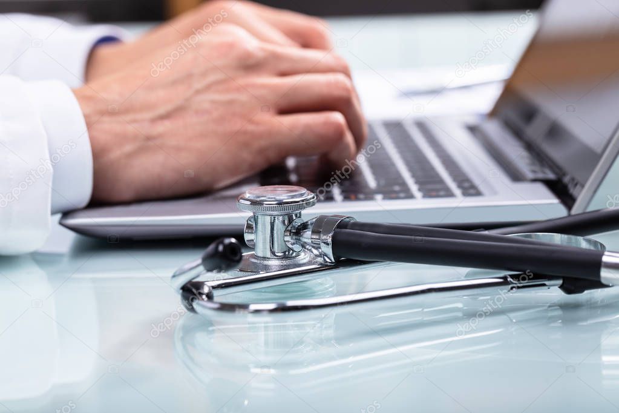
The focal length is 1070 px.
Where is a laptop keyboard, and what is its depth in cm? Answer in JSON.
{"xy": [380, 171], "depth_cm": 56.6}
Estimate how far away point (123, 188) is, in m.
0.528
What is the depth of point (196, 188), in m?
0.535
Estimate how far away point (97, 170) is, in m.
0.528
